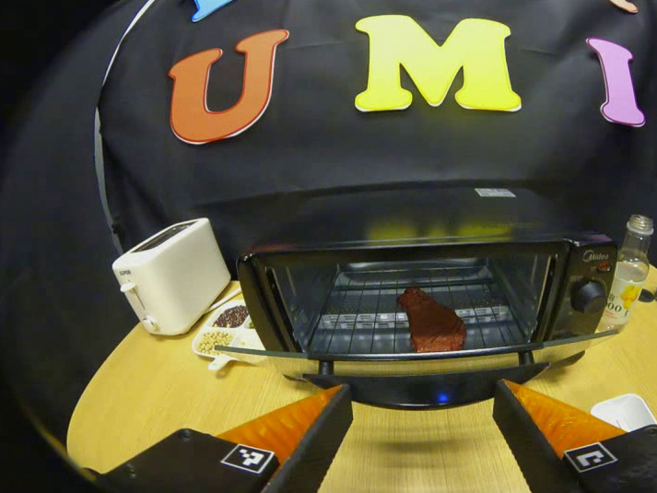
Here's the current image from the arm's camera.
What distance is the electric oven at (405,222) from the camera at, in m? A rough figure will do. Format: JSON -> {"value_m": 0.25}
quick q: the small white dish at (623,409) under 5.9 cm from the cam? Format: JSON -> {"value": false}
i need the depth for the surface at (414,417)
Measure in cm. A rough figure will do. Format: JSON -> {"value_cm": 24}
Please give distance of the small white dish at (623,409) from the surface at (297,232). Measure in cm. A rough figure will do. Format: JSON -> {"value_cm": 38}
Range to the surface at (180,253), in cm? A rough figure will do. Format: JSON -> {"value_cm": 46}
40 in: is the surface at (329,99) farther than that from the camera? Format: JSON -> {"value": false}
